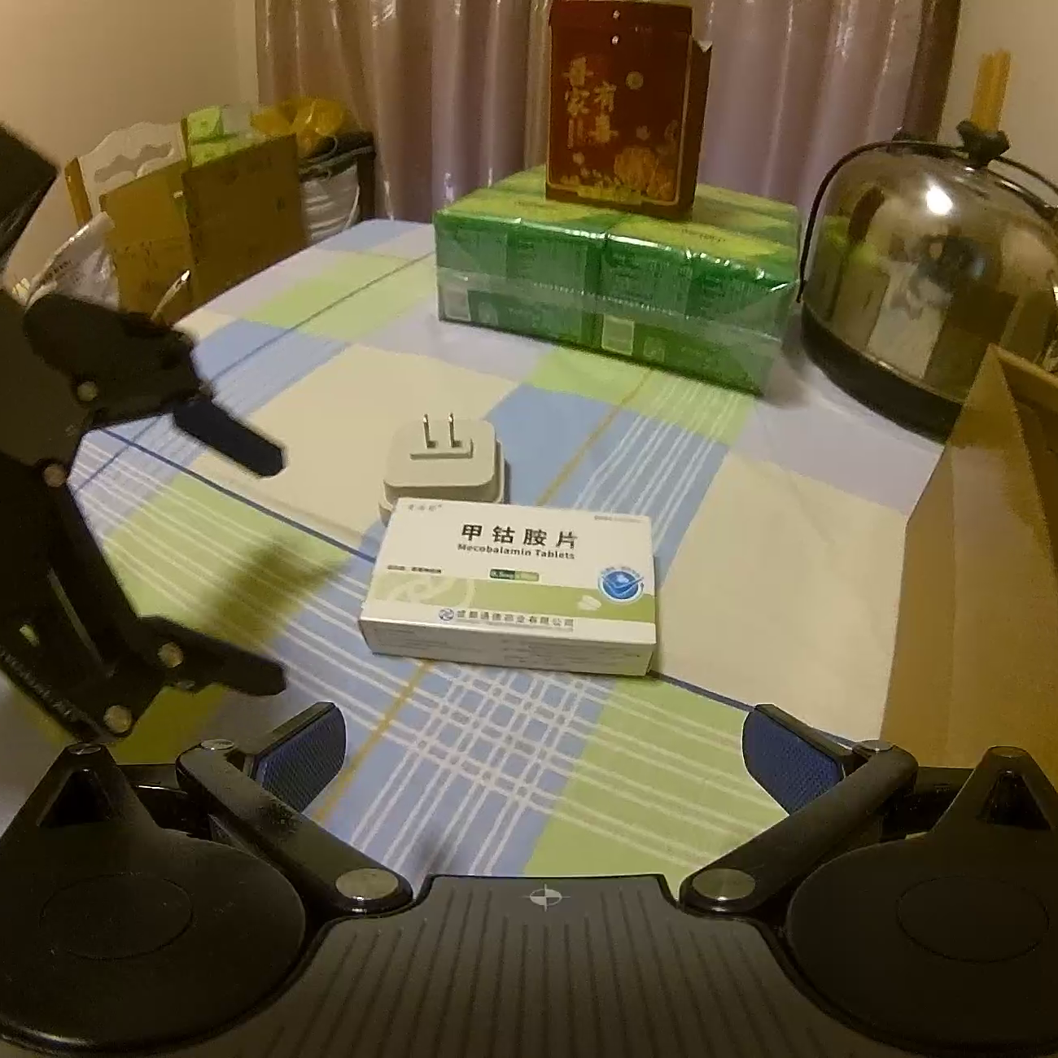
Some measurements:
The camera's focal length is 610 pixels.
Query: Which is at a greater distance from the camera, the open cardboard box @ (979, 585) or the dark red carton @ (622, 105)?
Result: dark red carton
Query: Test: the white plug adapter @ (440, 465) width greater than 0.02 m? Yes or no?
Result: Yes
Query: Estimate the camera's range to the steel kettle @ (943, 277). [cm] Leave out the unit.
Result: 33.2
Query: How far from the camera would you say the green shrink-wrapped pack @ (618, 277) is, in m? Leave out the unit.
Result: 0.379
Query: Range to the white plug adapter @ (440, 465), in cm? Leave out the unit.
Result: 29.7
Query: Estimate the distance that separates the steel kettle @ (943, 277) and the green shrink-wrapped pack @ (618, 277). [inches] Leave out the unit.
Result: 9.6
